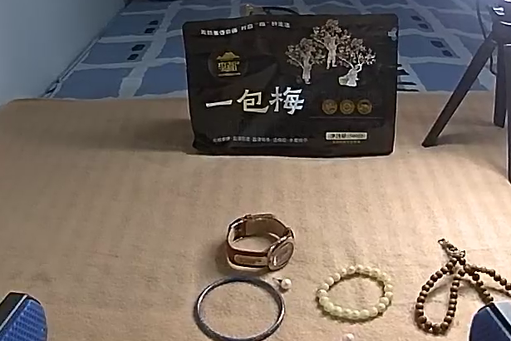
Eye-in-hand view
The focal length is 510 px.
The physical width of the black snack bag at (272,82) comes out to 0.158 m.
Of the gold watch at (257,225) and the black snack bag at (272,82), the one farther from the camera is the black snack bag.
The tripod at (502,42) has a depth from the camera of 0.514 m.
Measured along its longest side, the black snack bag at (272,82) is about 0.235 m.
